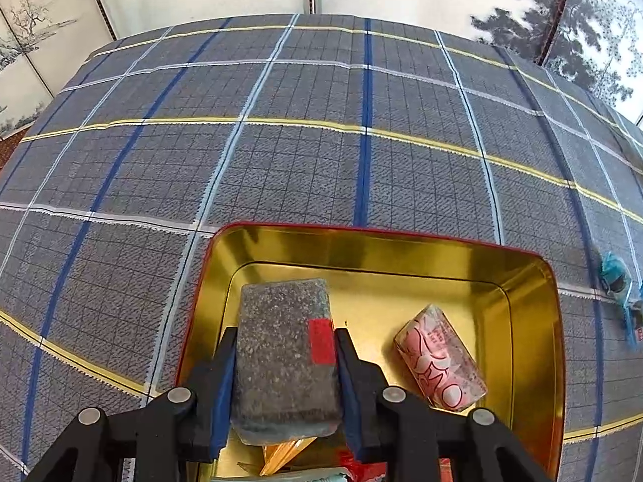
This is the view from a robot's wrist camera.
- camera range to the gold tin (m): 0.126
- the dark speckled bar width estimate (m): 0.034
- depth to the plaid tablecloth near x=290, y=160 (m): 0.215
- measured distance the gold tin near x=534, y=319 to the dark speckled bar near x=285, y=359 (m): 0.139
